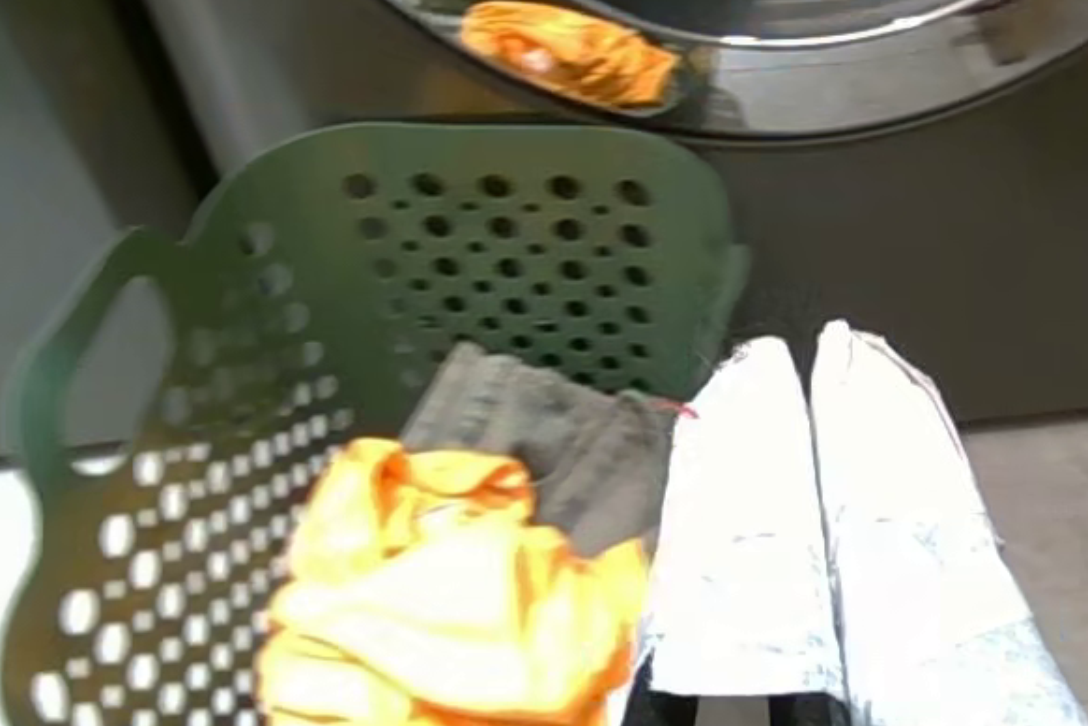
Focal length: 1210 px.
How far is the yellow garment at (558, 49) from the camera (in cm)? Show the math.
Physical size ≈ 10.8 cm
Edge pixels: (462, 21), (668, 82)
Apparent size = √((668 − 462)² + (82 − 21)²) = 215 px
Depth = focal length × physical size ÷ apparent size = 1210 × 10.8 ÷ 215 = 60.8 cm
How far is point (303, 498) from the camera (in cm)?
72.2
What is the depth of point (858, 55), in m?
0.619
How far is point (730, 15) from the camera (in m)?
0.610
